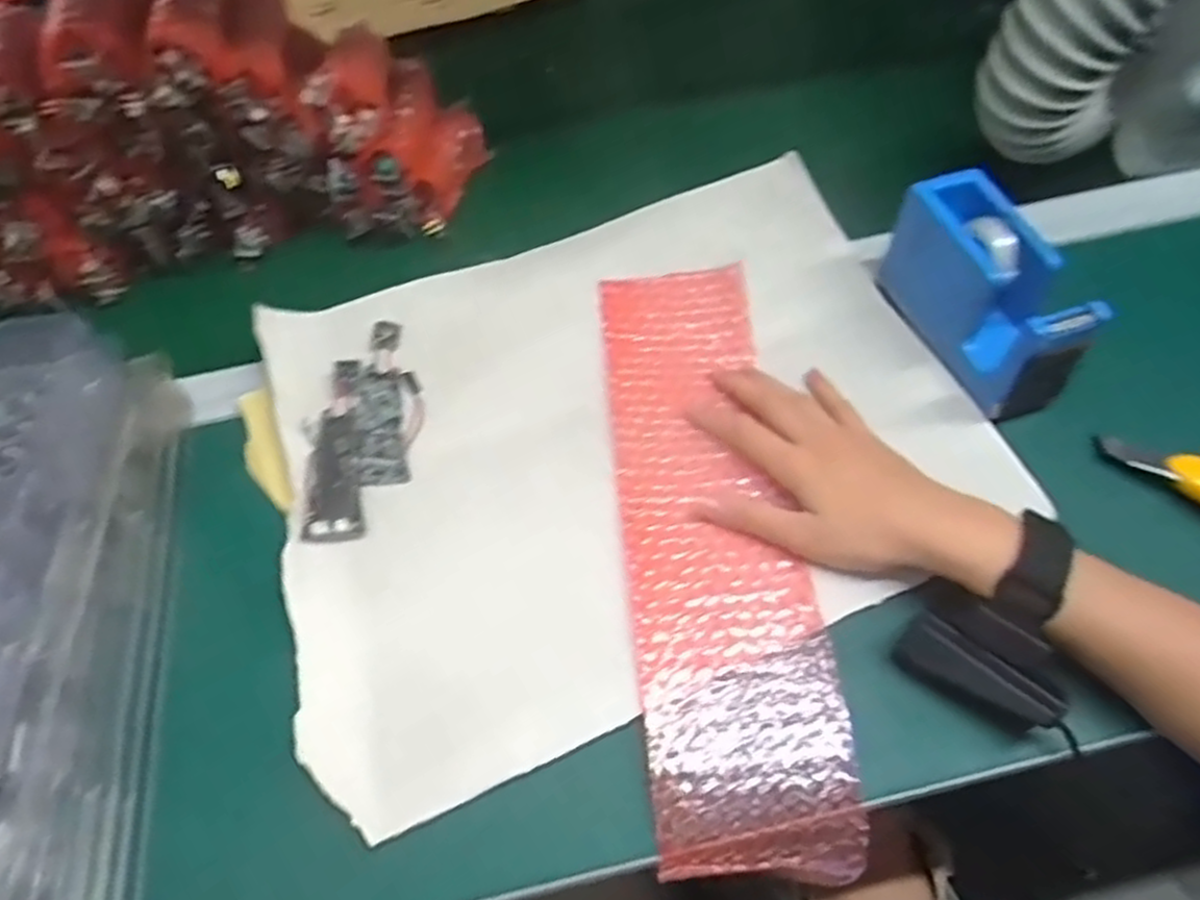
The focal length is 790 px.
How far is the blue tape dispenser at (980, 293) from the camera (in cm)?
45.9
